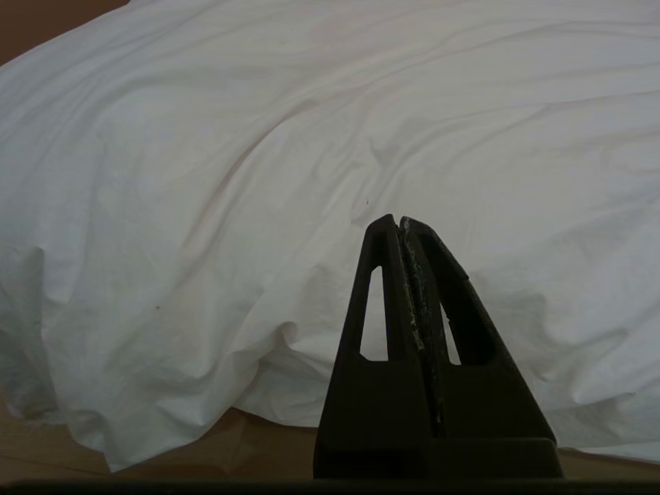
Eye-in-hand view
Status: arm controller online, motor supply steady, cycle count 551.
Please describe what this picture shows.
A dark gripper with closed, pointed fingers is in front of a large, wrinkled white cloth spread over a brown surface.
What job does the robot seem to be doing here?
It may be about to handle or spread out some fabric, but the photo doesn't make the task certain.
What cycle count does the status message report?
551 cycles
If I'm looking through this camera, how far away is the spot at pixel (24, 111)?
About 42.8 centimeters
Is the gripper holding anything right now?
No, its fingers are closed together and nothing can be seen between them.
